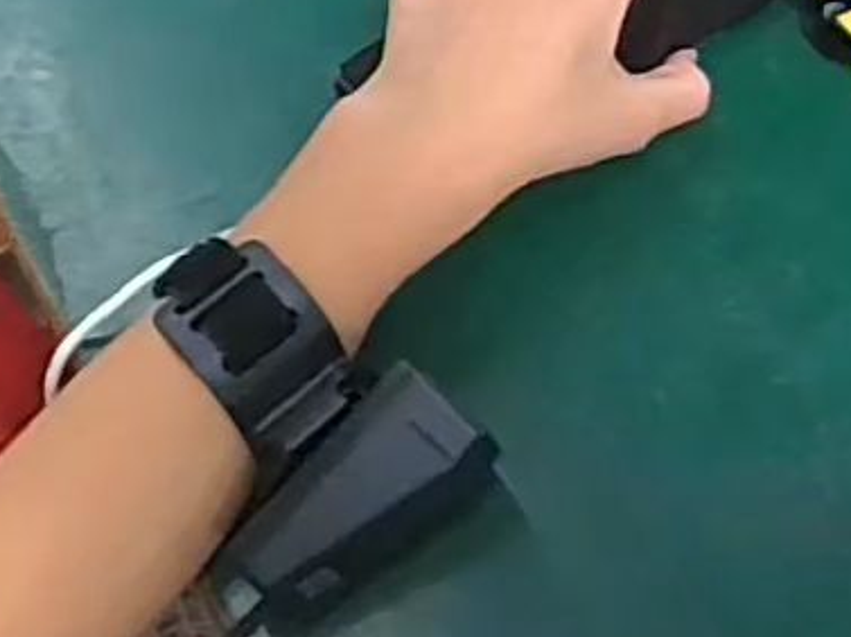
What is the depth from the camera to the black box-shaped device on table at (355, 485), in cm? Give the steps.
Edge pixels: (455, 408), (252, 613)
Real span across the line of sight: about 7.5 cm
Span in the image = sqrt((455 - 252)^2 + (613 - 408)^2) = 289 px
Focal length: about 1290 px
Depth = focal length * real span / span in the image = 1290 * 7.5 / 289 = 33.5 cm
